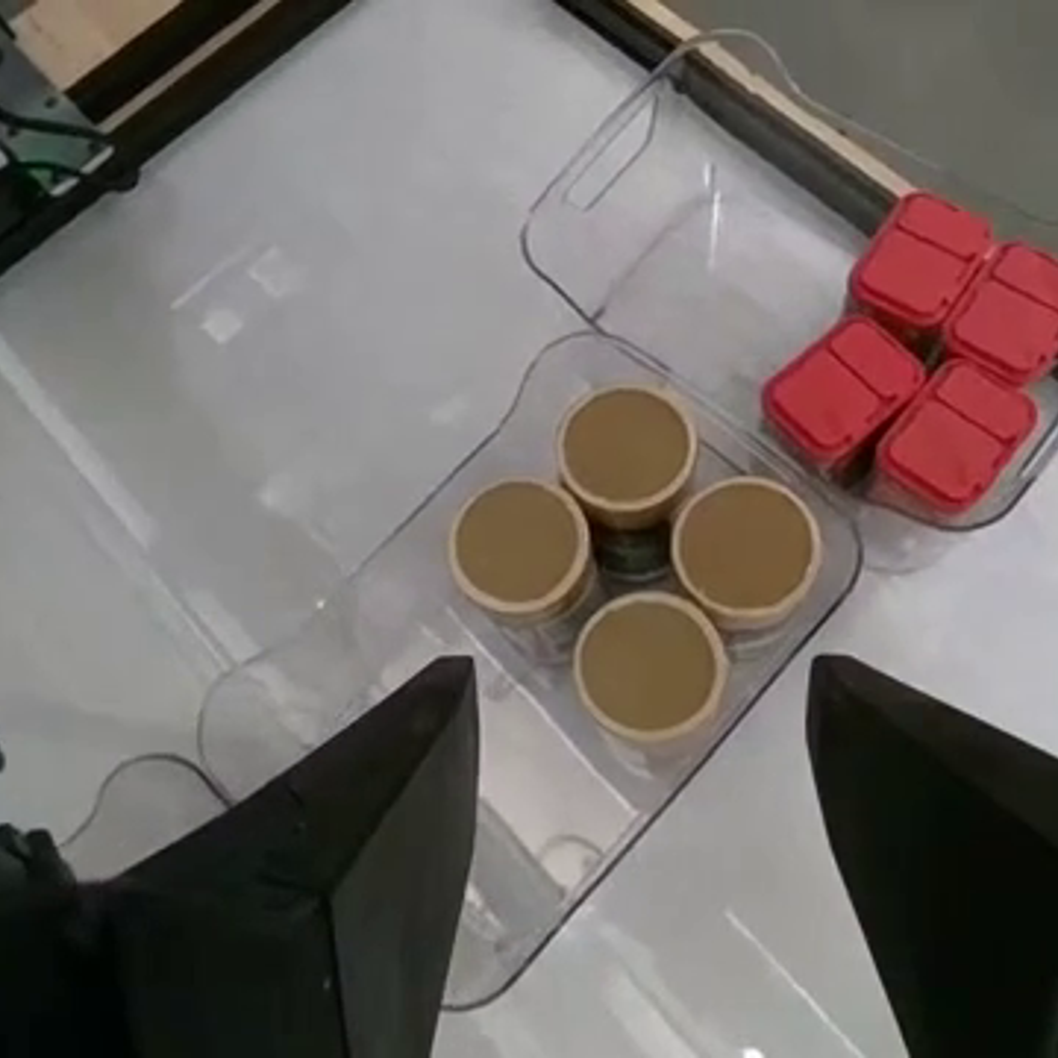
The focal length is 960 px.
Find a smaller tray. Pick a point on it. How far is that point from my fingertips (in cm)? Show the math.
Where the fingertips would meet: pixel (652, 692), depth ≈ 10.9 cm
Smaller tray: pixel (568, 797), depth ≈ 46.6 cm
Forward = object depth - fingertip depth = 46.6 - 10.9 = 35.7 cm
Right of the fingertips ≈ -0.6 cm
Down from the fingertips ≈ 11.3 cm
Total distance = √(forward² + right² + down²) = √(35.7² + (-0.6)² + 11.3²) = 37.5 cm
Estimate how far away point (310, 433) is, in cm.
54.9
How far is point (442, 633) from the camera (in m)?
0.50
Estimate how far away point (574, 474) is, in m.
0.40
